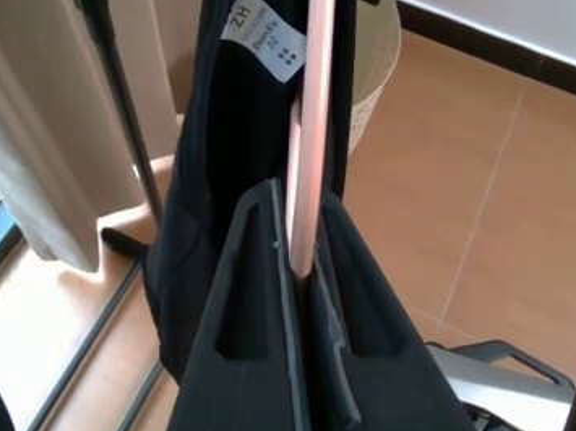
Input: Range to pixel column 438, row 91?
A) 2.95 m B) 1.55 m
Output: B
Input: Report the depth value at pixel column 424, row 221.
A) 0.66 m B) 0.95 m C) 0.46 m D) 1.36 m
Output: D
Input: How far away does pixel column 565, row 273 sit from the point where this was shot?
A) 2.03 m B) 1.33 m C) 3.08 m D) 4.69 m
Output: B
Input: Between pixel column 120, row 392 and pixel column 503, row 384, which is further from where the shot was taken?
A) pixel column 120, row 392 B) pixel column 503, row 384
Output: A
